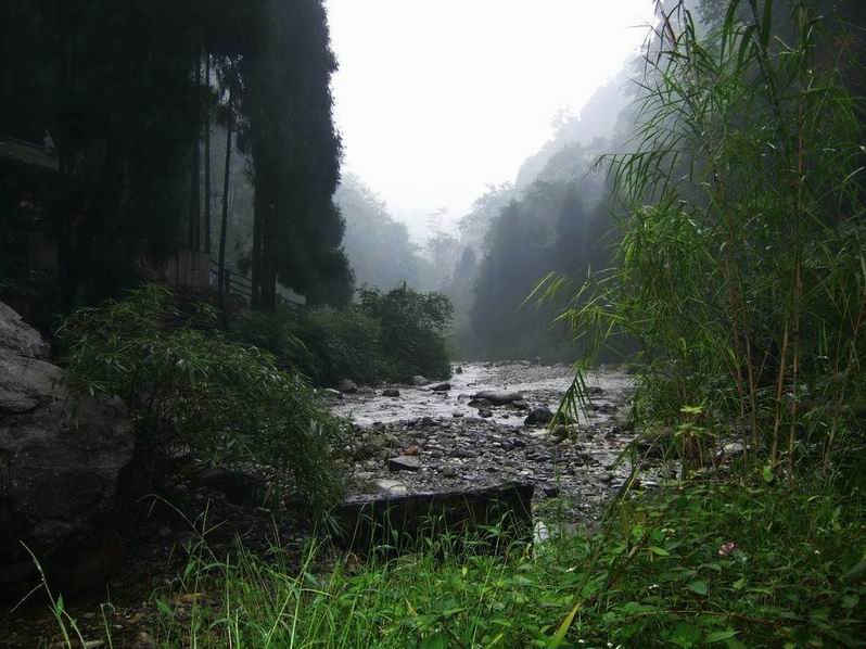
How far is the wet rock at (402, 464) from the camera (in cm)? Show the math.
Edge pixels: (387, 462), (420, 463)
Physical span ≈ 27.7 cm
Span in the image = √((420 − 387)² + (463 − 462)²) = 33 px
Focal length ≈ 610 px
Distance from the camera = focal length × physical span ÷ span in the image = 610 × 27.7 ÷ 33 = 512.0 cm
